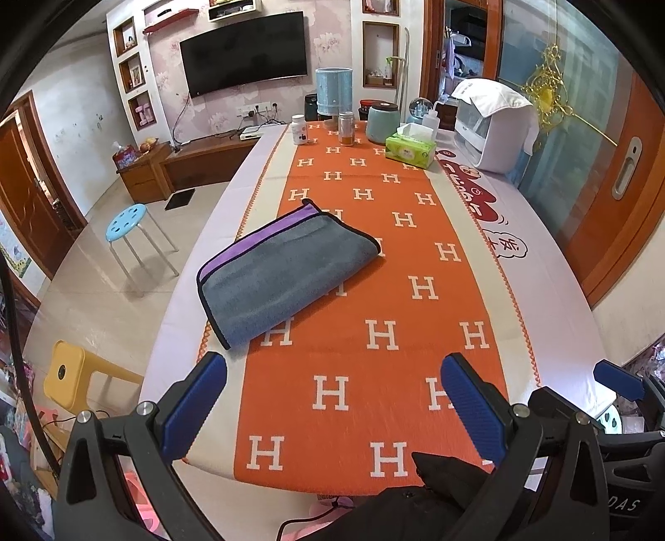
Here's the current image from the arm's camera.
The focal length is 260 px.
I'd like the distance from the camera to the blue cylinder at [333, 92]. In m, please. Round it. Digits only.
0.72
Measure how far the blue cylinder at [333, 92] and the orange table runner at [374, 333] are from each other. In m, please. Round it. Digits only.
0.82
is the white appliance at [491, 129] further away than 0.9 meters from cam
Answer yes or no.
No
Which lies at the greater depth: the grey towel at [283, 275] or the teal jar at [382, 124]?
teal jar
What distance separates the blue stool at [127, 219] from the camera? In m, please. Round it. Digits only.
1.08
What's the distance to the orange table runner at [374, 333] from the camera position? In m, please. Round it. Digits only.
0.35
